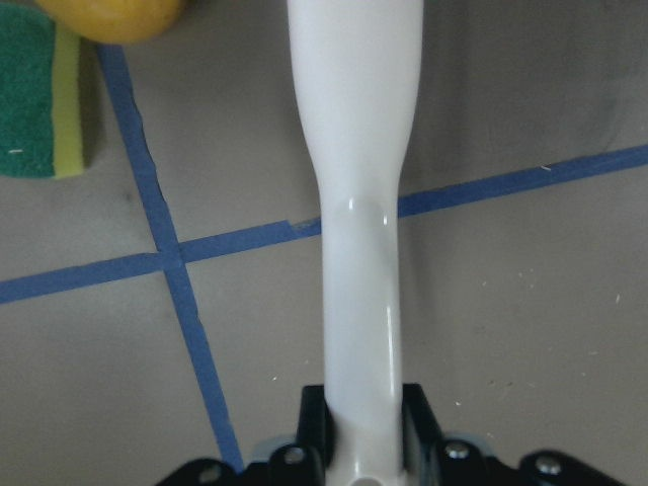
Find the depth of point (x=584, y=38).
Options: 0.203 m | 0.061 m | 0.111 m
0.203 m
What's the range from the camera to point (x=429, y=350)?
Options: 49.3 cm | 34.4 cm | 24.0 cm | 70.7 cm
24.0 cm
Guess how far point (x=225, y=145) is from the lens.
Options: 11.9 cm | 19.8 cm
19.8 cm
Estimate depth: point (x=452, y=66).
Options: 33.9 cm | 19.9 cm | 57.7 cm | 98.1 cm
19.9 cm
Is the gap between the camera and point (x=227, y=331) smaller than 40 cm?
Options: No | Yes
Yes
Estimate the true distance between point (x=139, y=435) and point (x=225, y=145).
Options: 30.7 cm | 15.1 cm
15.1 cm
